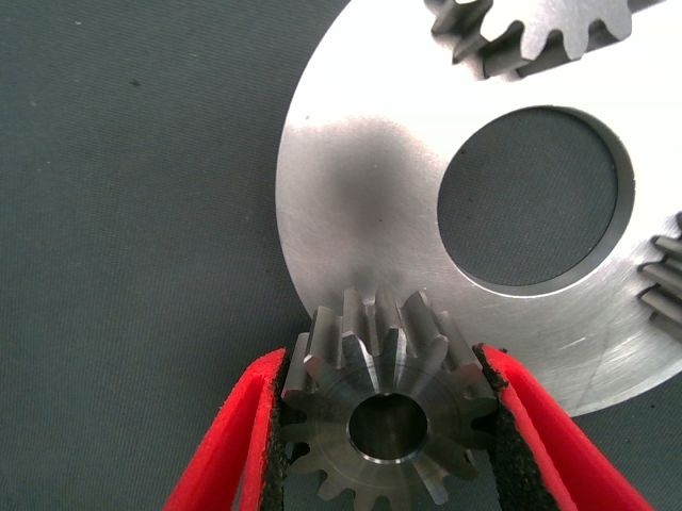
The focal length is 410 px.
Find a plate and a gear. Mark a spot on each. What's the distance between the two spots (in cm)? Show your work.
Plate: at (362, 192), depth ≈ 10.3 cm
Gear: at (385, 421), depth ≈ 8.1 cm
Offset across the image ≈ 4.9 cm
Depth offset = 10.3 - 8.1 = 2.2 cm
Total distance = √(offset across the image² + depth offset²) = √(4.9² + 2.2²) = 5.4 cm
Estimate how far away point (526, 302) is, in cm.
11.1
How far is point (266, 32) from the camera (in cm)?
9.9
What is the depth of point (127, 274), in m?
0.119
